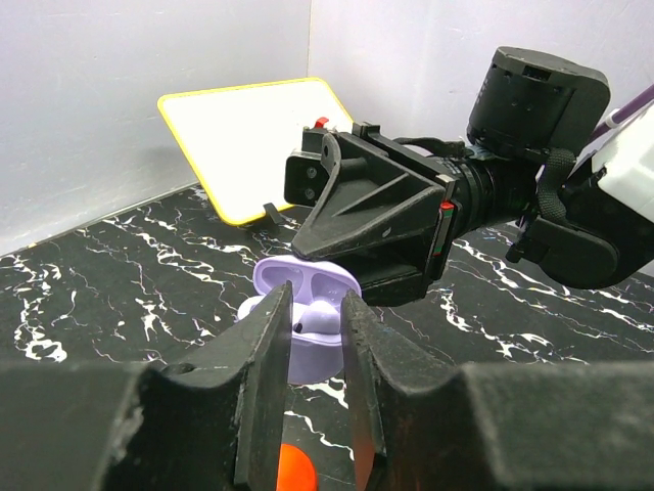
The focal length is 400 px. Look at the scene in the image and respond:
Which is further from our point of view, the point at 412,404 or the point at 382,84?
the point at 382,84

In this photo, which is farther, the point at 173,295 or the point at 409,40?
the point at 409,40

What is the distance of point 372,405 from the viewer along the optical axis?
0.07 meters

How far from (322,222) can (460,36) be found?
523 millimetres

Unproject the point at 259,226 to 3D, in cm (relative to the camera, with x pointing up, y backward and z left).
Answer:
(2.9, -54.0, 8.1)

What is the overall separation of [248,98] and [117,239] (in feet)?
0.91

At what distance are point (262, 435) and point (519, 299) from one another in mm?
433

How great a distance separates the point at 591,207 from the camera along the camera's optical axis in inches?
9.20

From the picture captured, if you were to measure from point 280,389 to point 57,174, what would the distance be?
1.696ft

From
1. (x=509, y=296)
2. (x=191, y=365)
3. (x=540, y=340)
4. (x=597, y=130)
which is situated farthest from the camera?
(x=509, y=296)

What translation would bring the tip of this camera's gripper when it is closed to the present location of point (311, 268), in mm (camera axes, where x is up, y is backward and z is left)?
(10, -20, 2)

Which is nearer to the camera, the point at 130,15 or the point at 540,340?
the point at 540,340

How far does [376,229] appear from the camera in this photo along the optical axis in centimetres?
18.6

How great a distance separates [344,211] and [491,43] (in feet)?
1.64

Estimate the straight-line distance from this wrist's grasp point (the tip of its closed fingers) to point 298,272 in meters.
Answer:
0.02

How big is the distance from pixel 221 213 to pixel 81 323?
0.19 metres

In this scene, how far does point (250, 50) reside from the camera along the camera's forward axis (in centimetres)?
65.5

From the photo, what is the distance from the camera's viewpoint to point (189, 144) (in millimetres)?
514

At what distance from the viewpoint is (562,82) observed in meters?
0.22

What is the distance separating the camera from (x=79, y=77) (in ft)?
1.56

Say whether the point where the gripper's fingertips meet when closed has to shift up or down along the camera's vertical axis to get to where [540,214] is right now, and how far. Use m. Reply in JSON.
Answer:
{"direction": "up", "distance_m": 0.040}

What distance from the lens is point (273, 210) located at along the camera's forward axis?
0.51m

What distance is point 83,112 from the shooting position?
495 mm

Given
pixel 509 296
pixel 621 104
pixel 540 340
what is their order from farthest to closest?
pixel 621 104
pixel 509 296
pixel 540 340

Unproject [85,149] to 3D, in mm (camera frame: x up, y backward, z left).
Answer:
(128, -515, 304)

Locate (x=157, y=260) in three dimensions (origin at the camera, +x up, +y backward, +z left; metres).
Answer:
(-0.014, -0.468, 0.189)

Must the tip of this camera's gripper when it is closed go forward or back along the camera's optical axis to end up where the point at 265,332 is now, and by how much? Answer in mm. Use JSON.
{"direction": "back", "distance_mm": 49}
